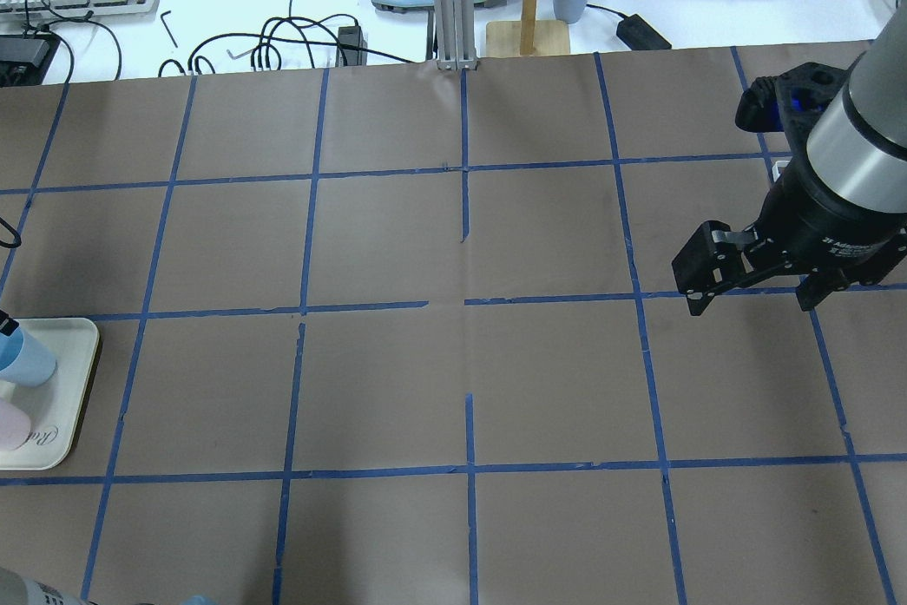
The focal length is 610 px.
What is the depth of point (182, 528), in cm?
77.3
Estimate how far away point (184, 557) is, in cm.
76.0
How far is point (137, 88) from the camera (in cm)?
110.9
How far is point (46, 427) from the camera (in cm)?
83.6
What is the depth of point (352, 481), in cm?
78.7
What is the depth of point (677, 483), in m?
0.77
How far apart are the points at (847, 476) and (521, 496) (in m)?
0.41
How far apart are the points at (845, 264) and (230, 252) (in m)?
0.82
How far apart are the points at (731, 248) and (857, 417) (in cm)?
52.4
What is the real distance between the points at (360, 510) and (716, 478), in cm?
45.1
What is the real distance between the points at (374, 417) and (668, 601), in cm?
42.4
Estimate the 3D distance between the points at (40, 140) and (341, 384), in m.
0.73
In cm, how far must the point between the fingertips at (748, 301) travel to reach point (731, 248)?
10.5
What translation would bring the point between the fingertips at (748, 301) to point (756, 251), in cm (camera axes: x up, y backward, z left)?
3.3, 9.2, 4.0
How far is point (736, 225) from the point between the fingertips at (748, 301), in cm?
11.5
